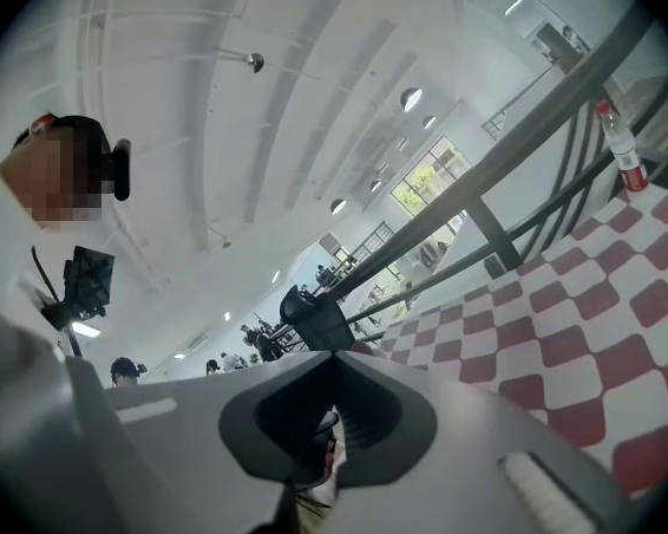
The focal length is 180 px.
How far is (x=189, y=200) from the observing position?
2553mm

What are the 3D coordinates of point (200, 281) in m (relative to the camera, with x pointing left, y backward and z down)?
(3.234, -3.716, 0.361)

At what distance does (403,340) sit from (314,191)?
5343mm

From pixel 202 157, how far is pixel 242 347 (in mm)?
4490

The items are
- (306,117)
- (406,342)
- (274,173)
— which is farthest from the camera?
(274,173)

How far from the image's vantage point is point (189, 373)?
3900mm

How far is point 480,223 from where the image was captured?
1.513ft

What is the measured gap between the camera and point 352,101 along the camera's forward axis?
123.32 inches

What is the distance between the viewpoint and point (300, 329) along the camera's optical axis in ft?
3.663

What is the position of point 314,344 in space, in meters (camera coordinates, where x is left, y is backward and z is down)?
(0.123, -1.065, 0.486)

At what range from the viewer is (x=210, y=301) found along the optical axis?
13.499 ft

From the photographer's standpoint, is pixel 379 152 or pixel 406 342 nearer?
pixel 406 342

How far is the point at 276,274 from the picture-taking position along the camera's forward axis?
5252mm

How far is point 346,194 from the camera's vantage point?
6.184 meters

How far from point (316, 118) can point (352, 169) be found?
237.1cm

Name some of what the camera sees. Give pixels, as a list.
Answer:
- cloth [619,313]

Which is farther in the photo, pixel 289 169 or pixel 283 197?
pixel 283 197

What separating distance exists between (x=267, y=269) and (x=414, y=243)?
5.033 m
